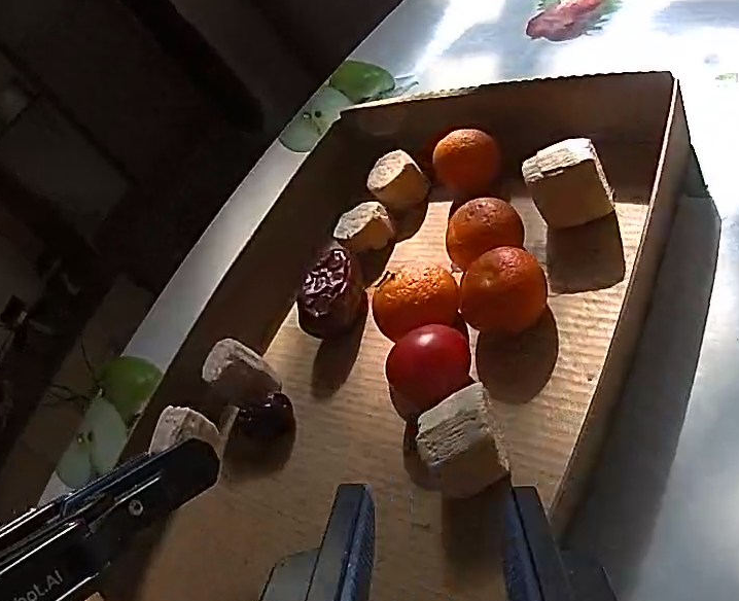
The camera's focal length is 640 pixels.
Which is closer: the point at [642, 338], the point at [128, 243]? Tell me briefly.
Answer: Looks like the point at [642, 338].
Give the depth of the point at [353, 585] relative to the camera. (Unit: cm) Tell me briefly.
Answer: The point at [353, 585] sits about 9.2 cm away.
Looking at this photo, what's the depth of the point at [91, 175] (cm)? Tell me briefly.
Answer: Roughly 184.7 cm.
Quick one: how much further out is the point at [33, 144] than the point at [735, 266] (cm)? Tell me briefly.
Answer: Depth difference is 152.8 cm.
How far away does the point at [106, 444] sit from the point where this was shot (cm)? Tell me briefly.
Answer: Close to 34.4 cm.
Determine the distance from the point at [642, 338] to the point at [353, 585]. (Unit: cm) Tell me briefly.
Answer: Looks like 15.7 cm.
How far are the point at [735, 266] and the point at [106, 444] from each other (cm)? Tell me briefly.
Answer: roughly 33.6 cm
